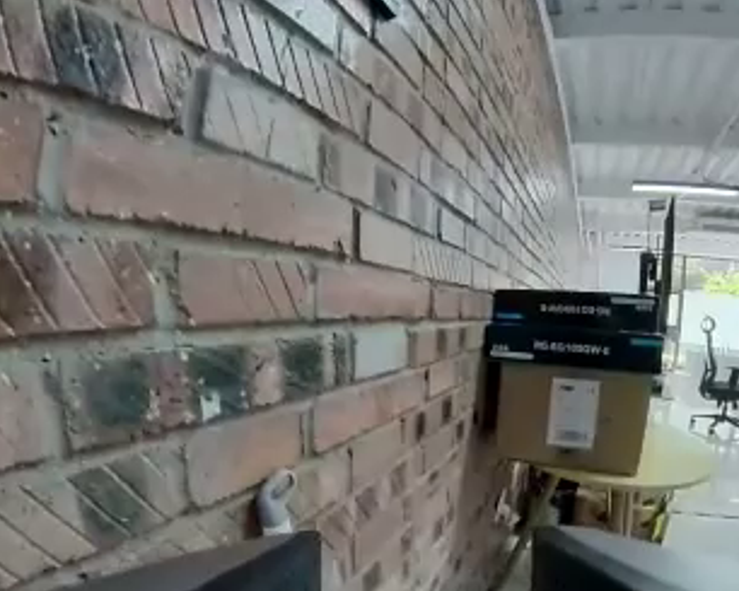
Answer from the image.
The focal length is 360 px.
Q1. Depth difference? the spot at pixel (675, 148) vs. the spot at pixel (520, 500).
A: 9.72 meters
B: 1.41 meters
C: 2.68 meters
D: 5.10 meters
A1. B

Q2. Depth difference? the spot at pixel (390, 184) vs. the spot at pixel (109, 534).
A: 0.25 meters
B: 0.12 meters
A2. A

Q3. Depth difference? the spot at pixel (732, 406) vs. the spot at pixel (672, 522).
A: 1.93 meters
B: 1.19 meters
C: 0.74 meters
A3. B

